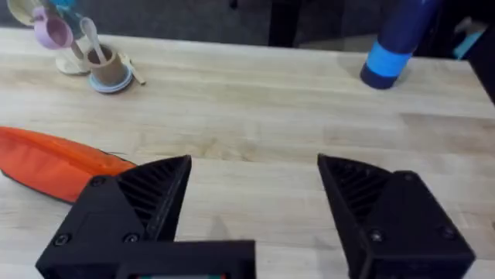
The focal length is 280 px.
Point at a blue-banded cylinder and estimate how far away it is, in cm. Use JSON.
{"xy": [406, 25], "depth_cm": 48.6}
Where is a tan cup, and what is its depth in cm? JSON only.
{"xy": [109, 72], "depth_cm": 53.1}
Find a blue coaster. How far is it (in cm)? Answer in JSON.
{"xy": [105, 89], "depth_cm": 55.0}
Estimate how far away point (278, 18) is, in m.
1.463
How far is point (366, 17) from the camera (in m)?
2.193
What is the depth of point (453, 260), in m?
0.098
